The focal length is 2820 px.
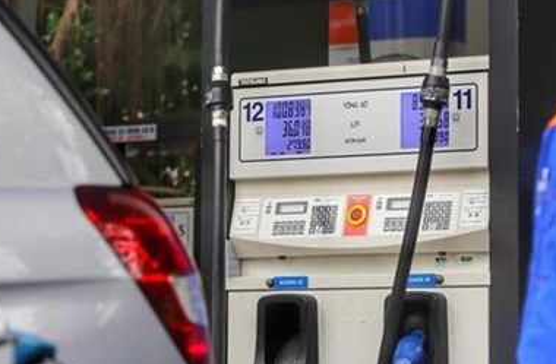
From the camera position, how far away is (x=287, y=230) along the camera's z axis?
8727 mm

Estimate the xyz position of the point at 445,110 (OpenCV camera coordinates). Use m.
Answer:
(0.50, -0.21, 8.35)

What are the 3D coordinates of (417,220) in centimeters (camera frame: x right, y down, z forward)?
(39, 11, 791)

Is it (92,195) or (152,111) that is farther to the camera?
(152,111)

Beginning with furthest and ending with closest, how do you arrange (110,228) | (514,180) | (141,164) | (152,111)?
1. (152,111)
2. (141,164)
3. (514,180)
4. (110,228)

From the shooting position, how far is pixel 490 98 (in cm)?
827

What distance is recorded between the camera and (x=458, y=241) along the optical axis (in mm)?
8272

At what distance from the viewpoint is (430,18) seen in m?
11.1

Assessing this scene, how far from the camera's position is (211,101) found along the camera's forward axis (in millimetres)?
8494

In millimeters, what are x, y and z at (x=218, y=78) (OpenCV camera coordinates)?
(-179, -313, 8500)

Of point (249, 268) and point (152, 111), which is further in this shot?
point (152, 111)

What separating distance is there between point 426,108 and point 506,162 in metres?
0.36

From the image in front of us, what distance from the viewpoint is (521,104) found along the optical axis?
324 inches

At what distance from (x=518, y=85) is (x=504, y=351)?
776 millimetres

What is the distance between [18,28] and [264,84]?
411 cm

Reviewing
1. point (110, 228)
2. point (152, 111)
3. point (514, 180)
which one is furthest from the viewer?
point (152, 111)

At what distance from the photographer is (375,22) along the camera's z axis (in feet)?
36.6

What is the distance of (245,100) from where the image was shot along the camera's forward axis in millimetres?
8943

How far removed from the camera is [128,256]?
4.69 meters

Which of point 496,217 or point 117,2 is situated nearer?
point 496,217

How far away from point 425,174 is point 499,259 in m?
0.41

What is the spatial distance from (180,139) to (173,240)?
30.0 feet

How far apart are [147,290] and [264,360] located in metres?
3.97
